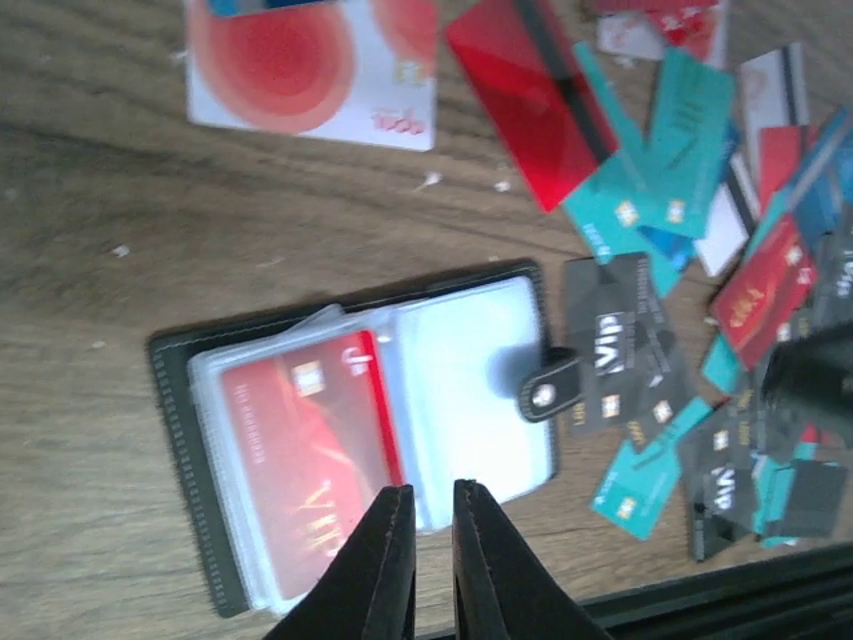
Can you tell me if the red VIP card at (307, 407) is right or left of the small black bifold card holder at (549, 390) in this shot? -> Left
Does 70 mm of forward motion undershoot the small black bifold card holder at (549, 390), in terms of where the gripper's fingertips end up? -> Yes
After a forward step of 100 mm, would the gripper's fingertips sit short of the red VIP card? -> No
